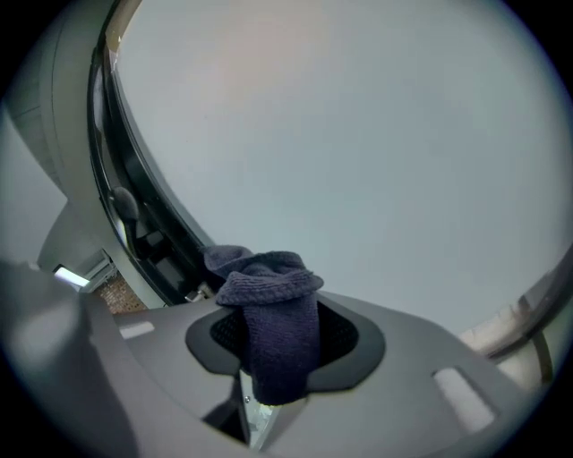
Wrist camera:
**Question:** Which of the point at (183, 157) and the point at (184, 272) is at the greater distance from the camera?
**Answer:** the point at (184, 272)

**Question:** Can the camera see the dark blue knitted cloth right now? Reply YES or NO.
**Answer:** YES

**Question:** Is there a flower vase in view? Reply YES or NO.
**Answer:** NO

